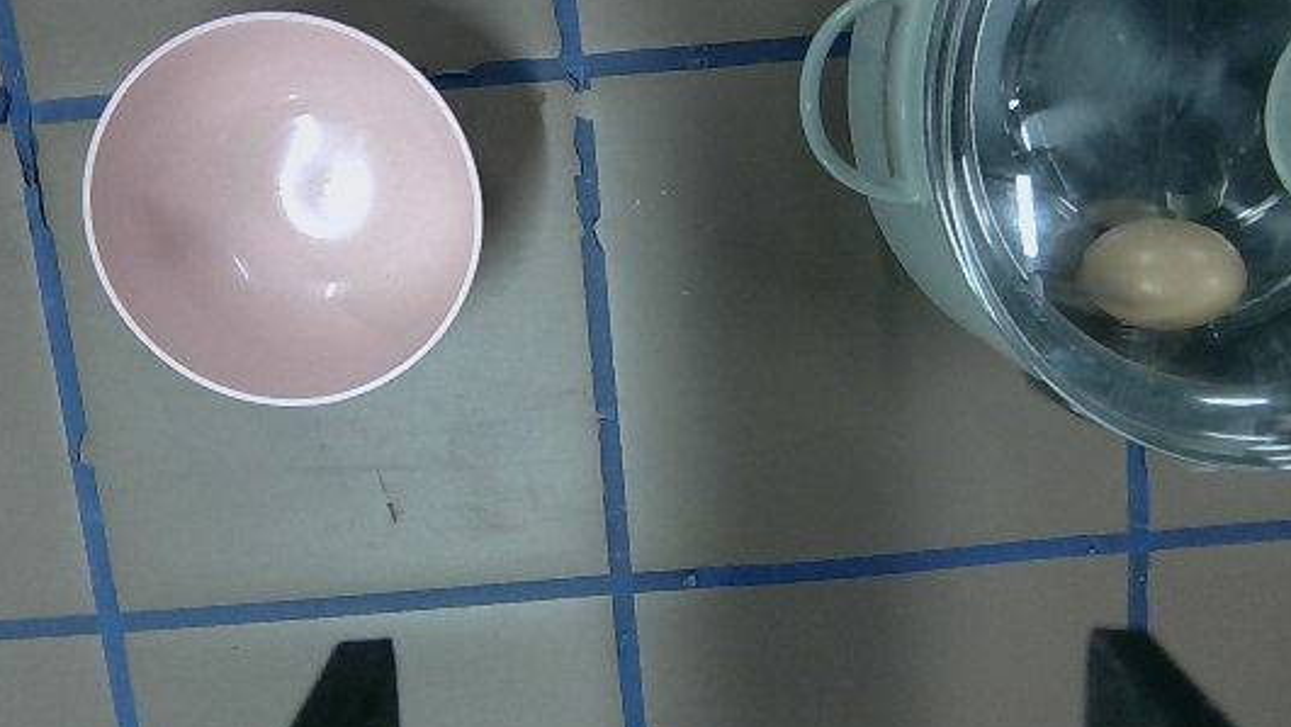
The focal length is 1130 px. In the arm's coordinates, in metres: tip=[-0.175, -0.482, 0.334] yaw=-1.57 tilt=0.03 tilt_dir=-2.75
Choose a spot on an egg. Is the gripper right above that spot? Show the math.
Egg: pixel (1160, 273)
Going straight down, the gripper lands at: (672, 284)
Gap right in the picture ≈ 0.180 m
Gap up in the picture ≈ 0.013 m
Picture right, in the arm's axes = (cos(yaw), sin(yaw)) = (cos(-1.57), sin(-1.57)) = (0.001, -1.000)
Picture up, in the arm's axes = (-sin(yaw), cos(yaw)) = (1.000, 0.001)
Move = gap right × picture right + gap up × picture up = 0.180 × (0.001, -1.000) + 0.013 × (1.000, 0.001) = (0.013, -0.180) m
Goal = tip + move = (-0.175, -0.482) + (0.013, -0.180) = (-0.162, -0.662) m
Distance to move = √(0.013² + (-0.180)²) = 0.180 m
Lined up (within 0.02 m)? 0.180 ≥ 0.02, so no
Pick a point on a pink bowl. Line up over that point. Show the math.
Pink bowl: pixel (285, 195)
Going straight down, the gripper lands at: (672, 284)
Gap right in the picture ≈ -0.165 m
Gap up in the picture ≈ 0.043 m
Picture right, in the arm's axes = (cos(yaw), sin(yaw)) = (cos(-1.57), sin(-1.57)) = (0.001, -1.000)
Picture up, in the arm's axes = (-sin(yaw), cos(yaw)) = (1.000, 0.001)
Move = gap right × picture right + gap up × picture up = -0.165 × (0.001, -1.000) + 0.043 × (1.000, 0.001) = (0.043, 0.165) m
Goal = tip + move = (-0.175, -0.482) + (0.043, 0.165) = (-0.132, -0.317) m
Distance to move = √(0.043² + 0.165²) = 0.171 m
Lined up to begin with (within 0.02 m)? 0.171 ≥ 0.02, so no
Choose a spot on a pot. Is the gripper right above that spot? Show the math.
Pot: pixel (1134, 18)
Going straight down, the gripper lands at: (672, 284)
Gap right in the picture ≈ 0.178 m
Gap up in the picture ≈ 0.108 m
Picture right, in the arm's axes = (cos(yaw), sin(yaw)) = (cos(-1.57), sin(-1.57)) = (0.001, -1.000)
Picture up, in the arm's axes = (-sin(yaw), cos(yaw)) = (1.000, 0.001)
Move = gap right × picture right + gap up × picture up = 0.178 × (0.001, -1.000) + 0.108 × (1.000, 0.001) = (0.108, -0.178) m
Goal = tip + move = (-0.175, -0.482) + (0.108, -0.178) = (-0.067, -0.660) m
Distance to move = √(0.108² + (-0.178)²) = 0.208 m
Lined up (within 0.02 m)? 0.208 ≥ 0.02, so no
